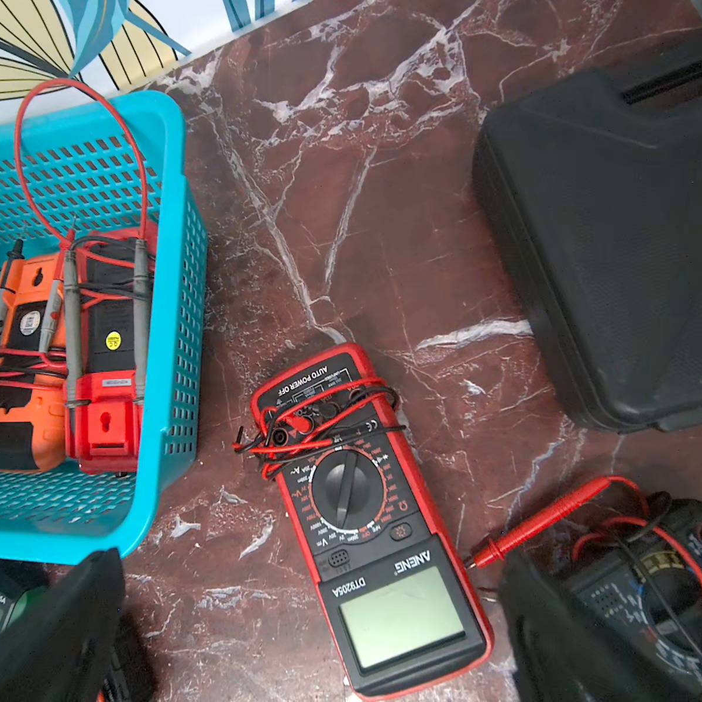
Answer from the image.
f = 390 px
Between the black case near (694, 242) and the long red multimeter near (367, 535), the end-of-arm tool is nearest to the long red multimeter.
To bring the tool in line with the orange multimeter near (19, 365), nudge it left.
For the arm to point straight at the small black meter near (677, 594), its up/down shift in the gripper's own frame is 0.099 metres down.
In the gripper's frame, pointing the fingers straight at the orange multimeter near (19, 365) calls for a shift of 0.224 metres to the left and 0.062 metres down.
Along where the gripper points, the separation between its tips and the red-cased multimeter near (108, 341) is 0.194 metres.
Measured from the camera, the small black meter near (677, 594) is 0.192 metres away.
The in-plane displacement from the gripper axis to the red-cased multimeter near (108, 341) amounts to 0.144 metres to the left and 0.037 metres down.
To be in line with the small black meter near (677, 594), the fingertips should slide 0.181 metres to the right.
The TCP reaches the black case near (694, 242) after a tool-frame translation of 0.192 metres to the right, 0.044 metres up and 0.135 metres forward.
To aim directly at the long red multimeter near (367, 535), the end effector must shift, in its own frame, down.
